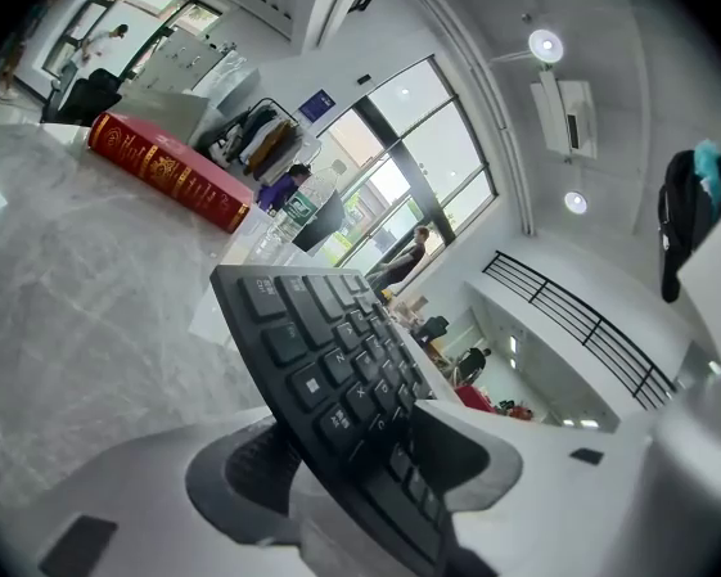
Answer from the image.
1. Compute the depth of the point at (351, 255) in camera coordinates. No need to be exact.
137 in
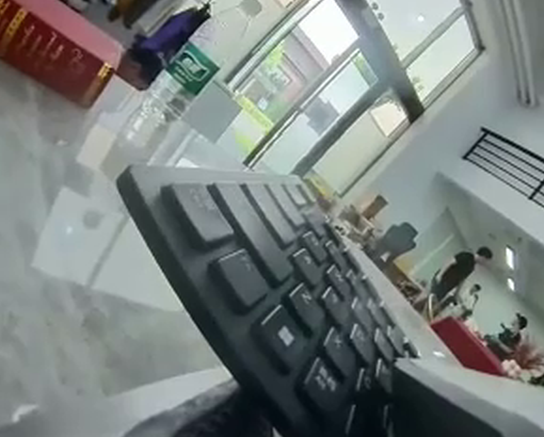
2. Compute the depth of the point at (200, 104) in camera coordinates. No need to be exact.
104 in
